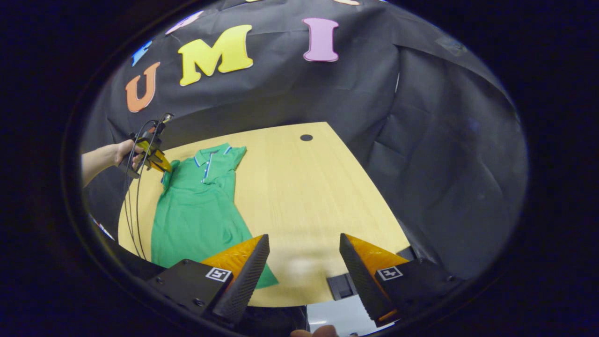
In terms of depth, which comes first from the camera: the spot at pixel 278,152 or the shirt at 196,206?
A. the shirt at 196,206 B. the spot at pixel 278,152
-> A
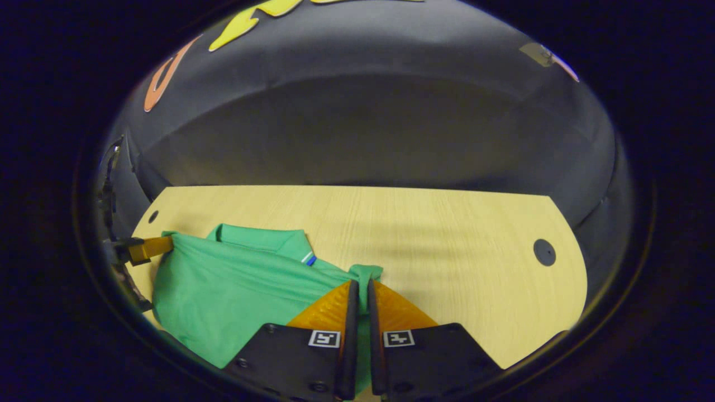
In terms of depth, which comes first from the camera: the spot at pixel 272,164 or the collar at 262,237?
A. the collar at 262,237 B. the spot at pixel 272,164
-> A
